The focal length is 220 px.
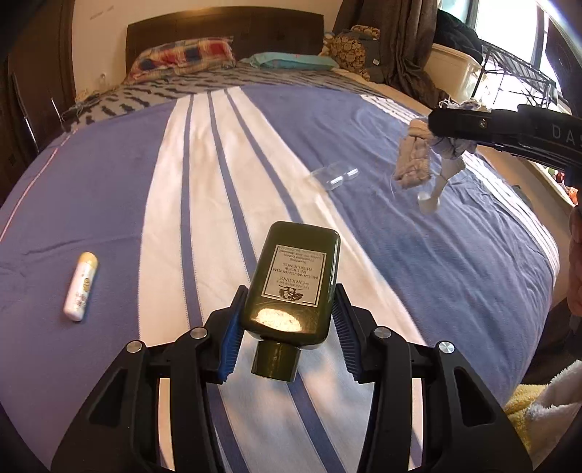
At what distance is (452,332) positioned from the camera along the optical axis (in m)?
0.140

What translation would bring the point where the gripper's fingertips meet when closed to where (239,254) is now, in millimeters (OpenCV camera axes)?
(-43, -18, 52)

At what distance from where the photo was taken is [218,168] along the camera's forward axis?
0.267 m

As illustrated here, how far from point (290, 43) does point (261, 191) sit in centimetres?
168.3

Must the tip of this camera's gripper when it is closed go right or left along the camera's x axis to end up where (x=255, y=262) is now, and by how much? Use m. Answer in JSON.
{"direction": "left", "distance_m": 0.029}

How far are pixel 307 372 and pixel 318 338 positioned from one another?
59 mm

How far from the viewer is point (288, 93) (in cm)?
55.9

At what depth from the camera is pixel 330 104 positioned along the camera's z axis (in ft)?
1.719

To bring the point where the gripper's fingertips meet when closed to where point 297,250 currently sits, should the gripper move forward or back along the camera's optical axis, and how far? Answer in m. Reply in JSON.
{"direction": "back", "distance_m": 0.021}

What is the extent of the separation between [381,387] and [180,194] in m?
0.252

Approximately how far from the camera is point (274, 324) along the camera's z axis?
88mm

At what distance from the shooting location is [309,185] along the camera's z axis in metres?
0.252

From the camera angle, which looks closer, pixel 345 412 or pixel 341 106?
pixel 345 412

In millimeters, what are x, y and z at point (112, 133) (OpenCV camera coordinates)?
(-420, -238, 359)

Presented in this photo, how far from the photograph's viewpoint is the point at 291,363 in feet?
0.288

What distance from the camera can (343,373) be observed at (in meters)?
0.124

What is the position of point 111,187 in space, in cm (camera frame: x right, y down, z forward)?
(-24.6, -6.4, 22.9)

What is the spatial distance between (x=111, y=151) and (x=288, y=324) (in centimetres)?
44.2

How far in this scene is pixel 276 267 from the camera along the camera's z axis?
0.104 metres

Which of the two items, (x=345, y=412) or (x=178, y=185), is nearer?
(x=345, y=412)

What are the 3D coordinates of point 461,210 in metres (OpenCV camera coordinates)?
(0.258, -0.038, 0.268)

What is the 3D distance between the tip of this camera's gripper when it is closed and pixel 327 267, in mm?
37

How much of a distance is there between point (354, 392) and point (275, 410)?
5.1cm

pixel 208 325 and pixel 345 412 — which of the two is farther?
pixel 345 412

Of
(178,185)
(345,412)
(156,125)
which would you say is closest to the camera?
(345,412)

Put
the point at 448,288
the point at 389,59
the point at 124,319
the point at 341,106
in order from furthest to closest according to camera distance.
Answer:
1. the point at 389,59
2. the point at 341,106
3. the point at 448,288
4. the point at 124,319

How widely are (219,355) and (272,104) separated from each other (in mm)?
529
